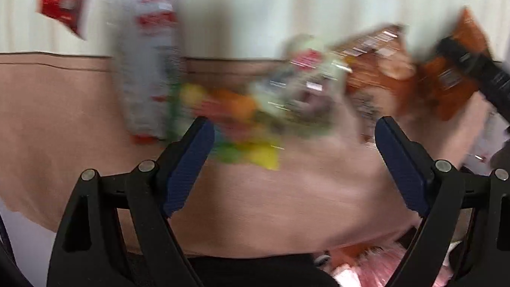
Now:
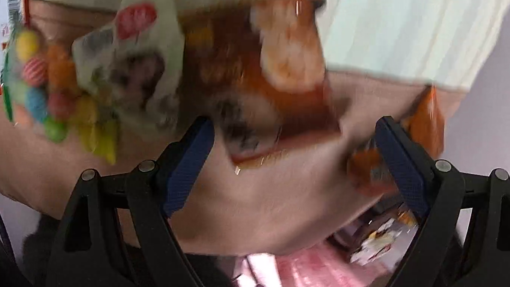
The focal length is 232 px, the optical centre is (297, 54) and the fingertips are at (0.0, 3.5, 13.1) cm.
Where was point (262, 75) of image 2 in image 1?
[383, 75]
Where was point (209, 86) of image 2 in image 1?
[353, 89]
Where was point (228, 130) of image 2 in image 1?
[365, 117]
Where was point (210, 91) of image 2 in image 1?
[351, 92]
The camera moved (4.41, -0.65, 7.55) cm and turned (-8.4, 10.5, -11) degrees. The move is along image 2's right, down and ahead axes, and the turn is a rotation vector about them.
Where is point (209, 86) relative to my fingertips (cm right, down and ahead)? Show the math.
Same point in image 1: (353, 89)
Lens distortion: too large to triangulate
Depth ~ 11.2 cm
Right of the camera ~ -4.5 cm
Down from the camera ~ 1.7 cm
Offset = (right, down, depth) - fingertips = (-4.5, 1.7, 11.2) - (0.0, 3.5, 13.1) = (-4.5, -1.8, -1.9) cm
Would the fingertips close on that exact spot? no
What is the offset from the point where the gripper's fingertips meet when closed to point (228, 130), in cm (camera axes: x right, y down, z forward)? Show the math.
Same point in image 1: (365, 117)
Lens distortion: too large to triangulate
Depth ~ 11.6 cm
Right of the camera ~ -3.7 cm
Down from the camera ~ 4.1 cm
Offset = (right, down, depth) - fingertips = (-3.7, 4.1, 11.6) - (0.0, 3.5, 13.1) = (-3.7, 0.6, -1.5) cm
Would the fingertips close on that exact spot? maybe
